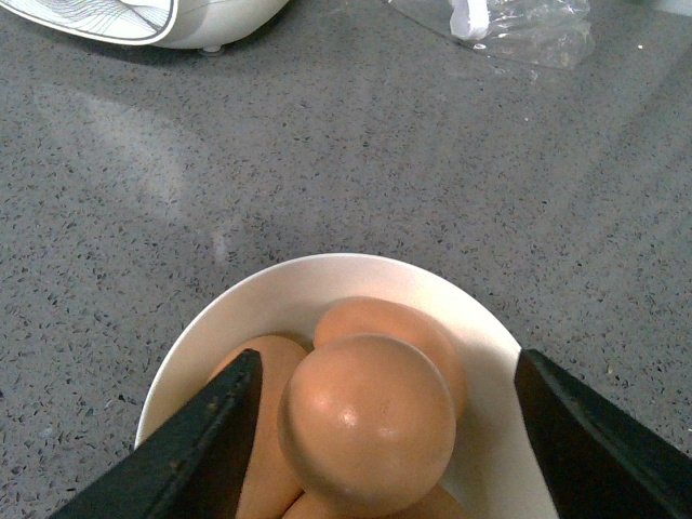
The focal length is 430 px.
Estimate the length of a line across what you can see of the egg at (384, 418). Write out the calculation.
Actual size: about 3.9 cm
Edge pixels: (286, 458), (449, 392)
Apparent size = sqrt((449 - 286)^2 + (458 - 392)^2) = 176 px
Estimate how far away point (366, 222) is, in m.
0.22
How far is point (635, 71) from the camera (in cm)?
34.2
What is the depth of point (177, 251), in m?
0.20
